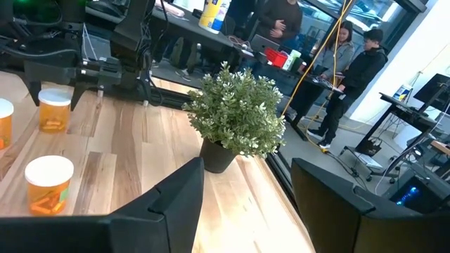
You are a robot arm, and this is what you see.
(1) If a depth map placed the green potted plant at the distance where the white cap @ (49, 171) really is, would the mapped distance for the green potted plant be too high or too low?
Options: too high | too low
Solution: too low
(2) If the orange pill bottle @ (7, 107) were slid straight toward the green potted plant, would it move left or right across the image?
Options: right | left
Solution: right
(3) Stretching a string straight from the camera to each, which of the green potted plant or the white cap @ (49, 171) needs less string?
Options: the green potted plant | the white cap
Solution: the white cap
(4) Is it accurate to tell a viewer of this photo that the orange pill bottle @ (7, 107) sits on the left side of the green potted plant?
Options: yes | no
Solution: yes
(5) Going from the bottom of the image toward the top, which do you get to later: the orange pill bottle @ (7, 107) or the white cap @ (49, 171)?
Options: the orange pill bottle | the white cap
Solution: the orange pill bottle
